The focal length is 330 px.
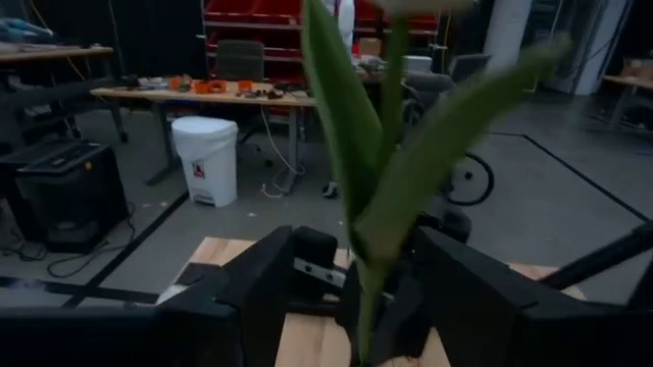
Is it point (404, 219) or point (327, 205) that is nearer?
point (404, 219)

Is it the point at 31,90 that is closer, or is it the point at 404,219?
the point at 404,219

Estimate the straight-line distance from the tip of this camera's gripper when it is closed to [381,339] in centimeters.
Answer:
11.6

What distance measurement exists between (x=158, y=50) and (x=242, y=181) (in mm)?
2082

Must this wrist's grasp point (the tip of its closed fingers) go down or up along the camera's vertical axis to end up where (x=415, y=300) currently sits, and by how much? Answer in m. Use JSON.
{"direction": "down", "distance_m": 0.061}

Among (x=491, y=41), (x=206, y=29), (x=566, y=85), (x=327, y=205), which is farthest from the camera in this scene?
(x=566, y=85)

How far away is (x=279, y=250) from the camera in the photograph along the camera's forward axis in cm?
8.5

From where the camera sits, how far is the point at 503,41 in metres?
5.633

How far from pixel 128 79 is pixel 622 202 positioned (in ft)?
14.112

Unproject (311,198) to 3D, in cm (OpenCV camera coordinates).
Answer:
(-13.7, 9.4, 268.2)

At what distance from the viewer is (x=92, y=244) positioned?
198.0 cm

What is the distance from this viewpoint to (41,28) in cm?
350.0

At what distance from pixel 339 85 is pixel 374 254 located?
5.6 cm

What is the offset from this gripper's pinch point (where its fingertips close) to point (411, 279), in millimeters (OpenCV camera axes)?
(50, 49, 131)

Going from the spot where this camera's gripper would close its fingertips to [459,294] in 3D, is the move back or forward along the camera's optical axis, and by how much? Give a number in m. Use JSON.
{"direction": "back", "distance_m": 0.031}

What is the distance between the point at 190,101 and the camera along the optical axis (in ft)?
8.076

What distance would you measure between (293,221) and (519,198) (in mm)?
1959

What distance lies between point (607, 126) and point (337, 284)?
641.0 cm

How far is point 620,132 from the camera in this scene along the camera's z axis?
4.767 metres

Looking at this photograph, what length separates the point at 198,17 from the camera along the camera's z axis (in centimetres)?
364.6

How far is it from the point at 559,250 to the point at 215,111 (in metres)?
2.717

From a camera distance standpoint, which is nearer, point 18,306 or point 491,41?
point 18,306

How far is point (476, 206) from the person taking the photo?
2.667 meters

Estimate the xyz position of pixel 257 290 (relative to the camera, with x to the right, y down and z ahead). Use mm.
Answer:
(-14, 21, 67)

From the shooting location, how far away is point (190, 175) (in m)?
2.424

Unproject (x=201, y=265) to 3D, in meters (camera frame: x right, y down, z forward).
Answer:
(-0.236, 0.147, 0.612)

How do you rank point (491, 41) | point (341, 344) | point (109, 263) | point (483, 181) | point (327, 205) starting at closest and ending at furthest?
point (341, 344)
point (109, 263)
point (327, 205)
point (483, 181)
point (491, 41)
